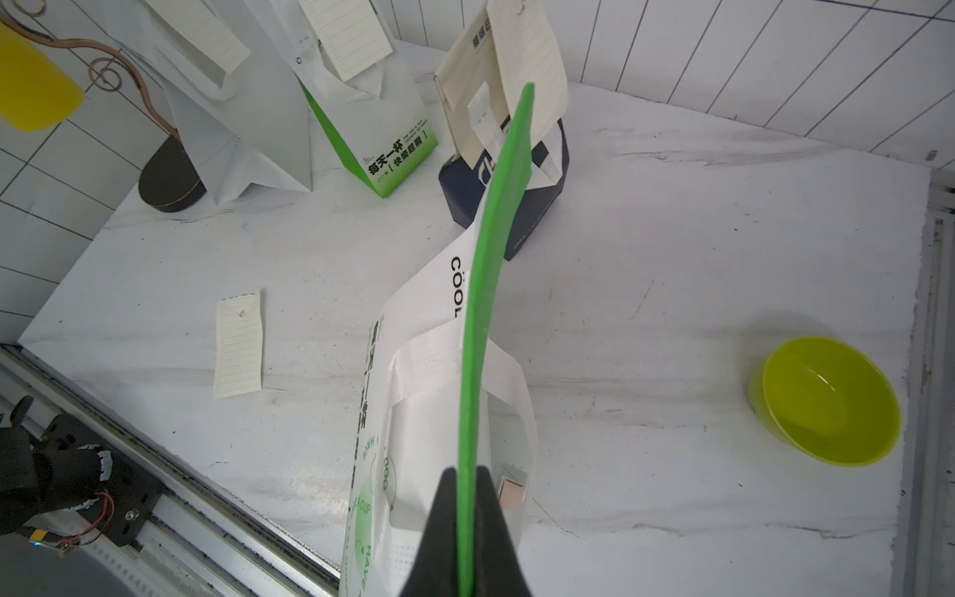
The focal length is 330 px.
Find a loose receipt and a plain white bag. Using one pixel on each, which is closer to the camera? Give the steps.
Loose receipt: at (238, 344), depth ≈ 46.1 cm
Plain white bag: at (242, 129), depth ≈ 41.7 cm
Compare the depths: 41.7 < 46.1
Answer: plain white bag
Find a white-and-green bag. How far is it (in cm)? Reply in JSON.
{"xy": [479, 288], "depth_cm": 7.8}
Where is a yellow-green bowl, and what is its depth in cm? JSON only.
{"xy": [827, 400], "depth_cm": 34.9}
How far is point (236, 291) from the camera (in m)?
0.487
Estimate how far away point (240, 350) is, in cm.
45.8
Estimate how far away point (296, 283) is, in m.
0.479
